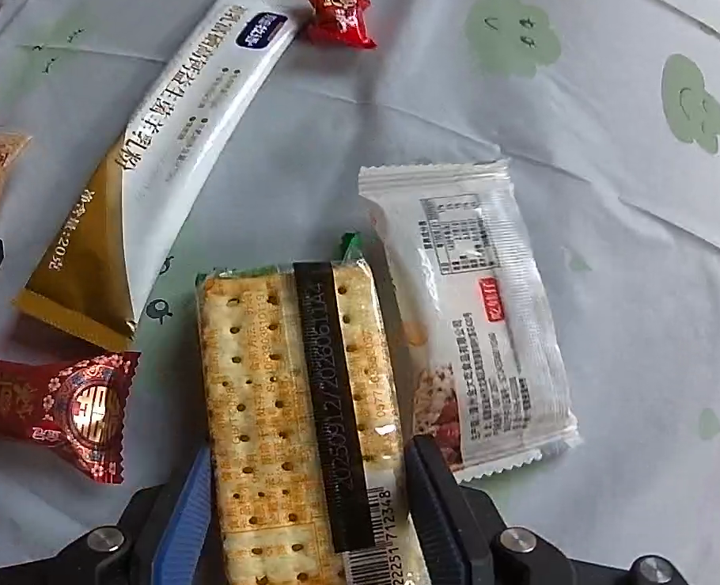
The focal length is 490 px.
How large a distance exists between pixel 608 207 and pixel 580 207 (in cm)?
1.2

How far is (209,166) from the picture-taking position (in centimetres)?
15.1

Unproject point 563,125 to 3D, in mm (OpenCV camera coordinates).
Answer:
(80, -65, 170)

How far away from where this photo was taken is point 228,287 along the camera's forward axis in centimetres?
12.1

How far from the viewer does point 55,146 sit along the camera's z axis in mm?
156

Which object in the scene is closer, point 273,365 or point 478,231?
point 273,365

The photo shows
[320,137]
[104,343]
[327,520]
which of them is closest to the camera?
[327,520]

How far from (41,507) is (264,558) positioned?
0.241ft

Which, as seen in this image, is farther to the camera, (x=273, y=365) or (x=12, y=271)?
(x=12, y=271)

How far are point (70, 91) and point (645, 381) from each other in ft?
0.798

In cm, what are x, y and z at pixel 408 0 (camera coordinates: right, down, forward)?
(2.5, -13.2, 19.1)

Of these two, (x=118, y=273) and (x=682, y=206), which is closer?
(x=118, y=273)

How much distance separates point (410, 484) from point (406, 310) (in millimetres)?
46

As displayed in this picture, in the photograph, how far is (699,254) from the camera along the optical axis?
0.154 meters

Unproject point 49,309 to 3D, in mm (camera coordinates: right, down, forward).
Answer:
(-93, 4, 125)

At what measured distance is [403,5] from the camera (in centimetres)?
19.0

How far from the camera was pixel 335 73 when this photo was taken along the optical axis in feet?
0.565

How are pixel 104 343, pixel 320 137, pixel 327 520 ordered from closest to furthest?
1. pixel 327 520
2. pixel 104 343
3. pixel 320 137

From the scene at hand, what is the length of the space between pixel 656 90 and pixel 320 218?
17.2 cm

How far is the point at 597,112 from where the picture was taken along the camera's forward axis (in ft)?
0.573

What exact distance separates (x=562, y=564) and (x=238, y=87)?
0.169m

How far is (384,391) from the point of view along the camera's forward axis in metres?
0.115

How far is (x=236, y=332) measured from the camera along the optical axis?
11.8 cm
